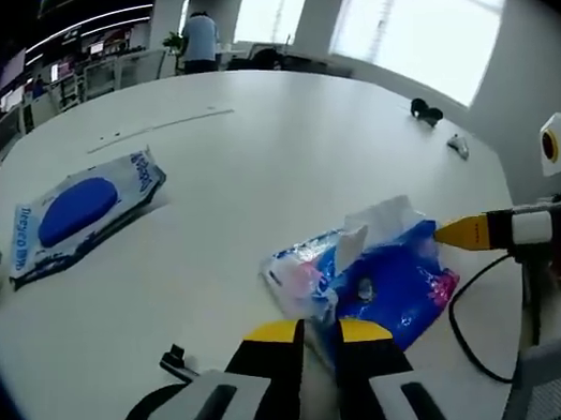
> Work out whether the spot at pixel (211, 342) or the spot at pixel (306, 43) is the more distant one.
the spot at pixel (306, 43)
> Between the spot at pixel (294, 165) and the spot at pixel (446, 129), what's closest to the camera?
the spot at pixel (294, 165)
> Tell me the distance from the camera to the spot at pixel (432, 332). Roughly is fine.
13 cm
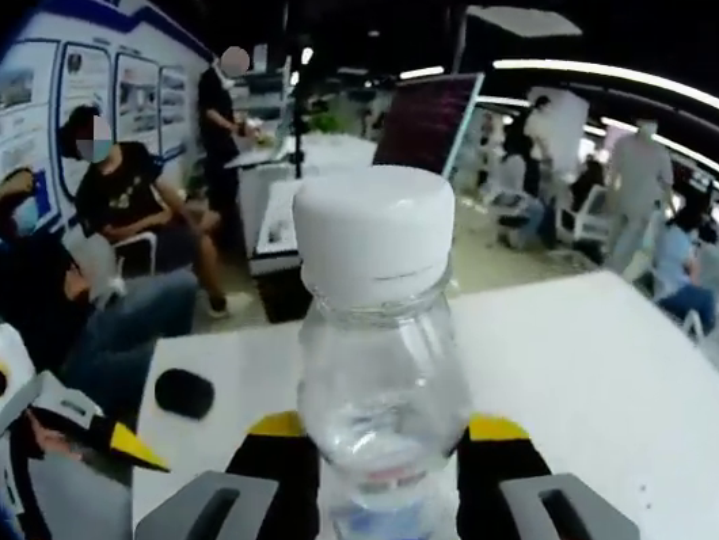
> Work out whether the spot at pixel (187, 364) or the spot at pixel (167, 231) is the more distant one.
the spot at pixel (167, 231)
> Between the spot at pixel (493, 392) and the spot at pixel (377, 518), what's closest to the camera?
the spot at pixel (377, 518)
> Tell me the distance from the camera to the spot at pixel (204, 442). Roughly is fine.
26 cm
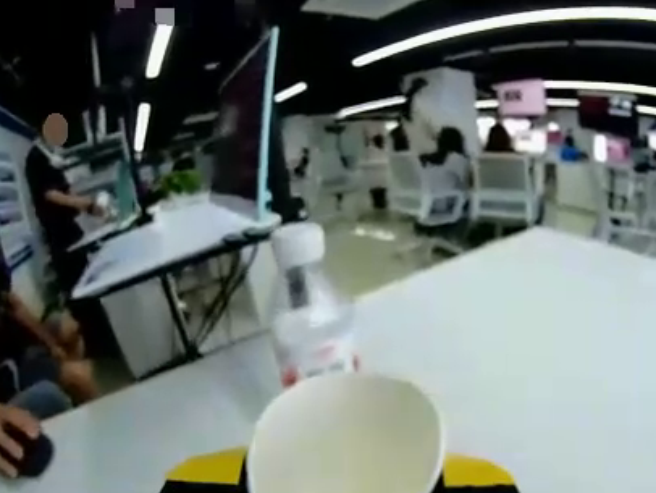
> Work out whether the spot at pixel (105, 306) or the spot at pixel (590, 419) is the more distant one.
the spot at pixel (105, 306)
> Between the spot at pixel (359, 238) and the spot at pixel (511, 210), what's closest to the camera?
the spot at pixel (511, 210)
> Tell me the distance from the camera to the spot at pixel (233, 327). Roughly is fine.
194 cm
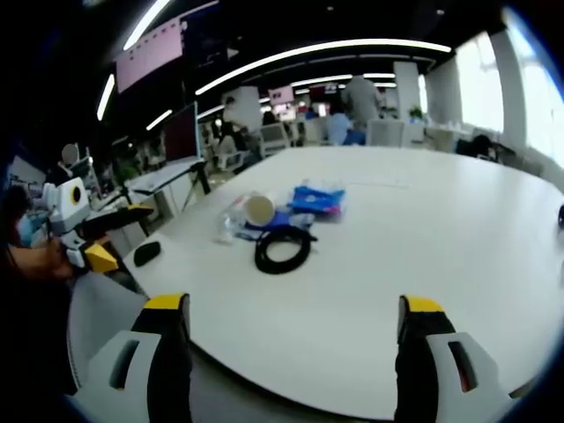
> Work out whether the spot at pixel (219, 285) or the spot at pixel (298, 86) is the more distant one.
the spot at pixel (298, 86)
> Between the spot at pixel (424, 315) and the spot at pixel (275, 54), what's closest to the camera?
the spot at pixel (424, 315)
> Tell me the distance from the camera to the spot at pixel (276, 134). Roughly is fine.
280 cm
